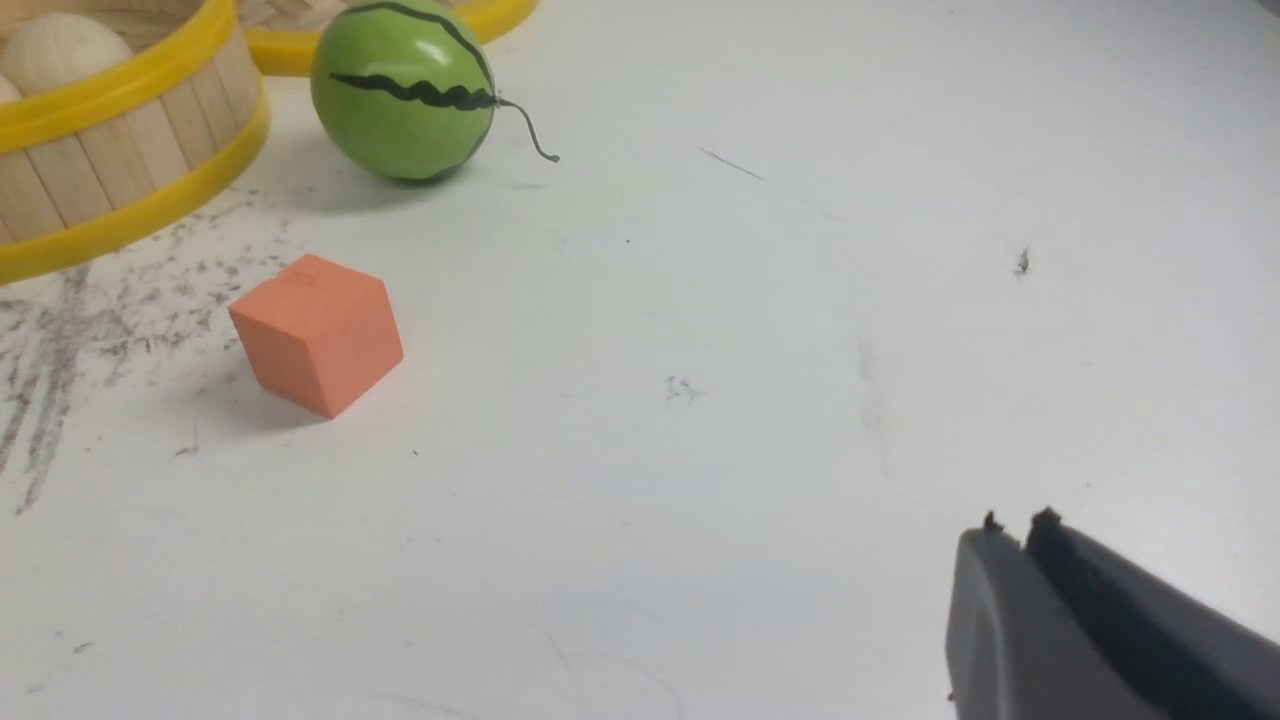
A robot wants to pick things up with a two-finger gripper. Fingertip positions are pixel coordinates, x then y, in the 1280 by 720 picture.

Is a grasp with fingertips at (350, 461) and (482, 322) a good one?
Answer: No

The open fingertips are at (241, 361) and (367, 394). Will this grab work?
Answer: Yes

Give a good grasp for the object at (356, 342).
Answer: [[258, 427], [396, 297]]

